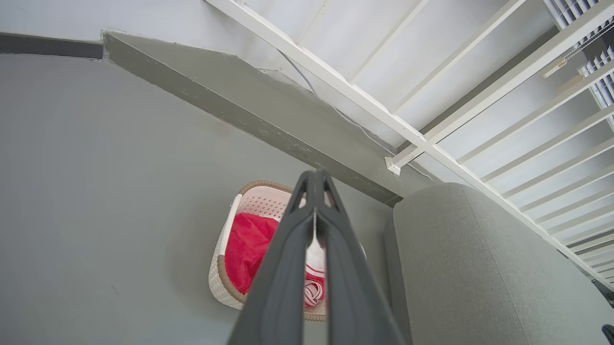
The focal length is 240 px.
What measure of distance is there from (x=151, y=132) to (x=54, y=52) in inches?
11.39

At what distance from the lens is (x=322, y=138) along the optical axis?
83.0 centimetres

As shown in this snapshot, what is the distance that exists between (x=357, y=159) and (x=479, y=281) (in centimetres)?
51.9

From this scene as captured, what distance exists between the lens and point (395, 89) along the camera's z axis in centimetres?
101.9

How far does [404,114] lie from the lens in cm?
109.7

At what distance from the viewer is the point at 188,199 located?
513 millimetres

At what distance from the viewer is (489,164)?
1044mm

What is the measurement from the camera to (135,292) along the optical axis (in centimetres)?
37.4

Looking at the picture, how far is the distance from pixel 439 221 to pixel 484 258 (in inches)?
5.08

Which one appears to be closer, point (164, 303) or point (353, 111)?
point (164, 303)

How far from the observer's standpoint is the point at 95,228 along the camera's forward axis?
389 millimetres

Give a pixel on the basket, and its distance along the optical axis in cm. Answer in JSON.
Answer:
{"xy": [218, 282], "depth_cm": 35.9}

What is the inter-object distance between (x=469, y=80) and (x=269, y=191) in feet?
3.229

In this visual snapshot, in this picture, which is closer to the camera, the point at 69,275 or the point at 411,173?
the point at 69,275

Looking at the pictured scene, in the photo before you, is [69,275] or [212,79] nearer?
[69,275]

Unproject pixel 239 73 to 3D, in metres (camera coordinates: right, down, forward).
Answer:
(-0.221, -0.303, 0.767)

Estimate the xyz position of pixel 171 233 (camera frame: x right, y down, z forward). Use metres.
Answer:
(-0.265, 0.134, 0.457)

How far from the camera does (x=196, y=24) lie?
0.649 m
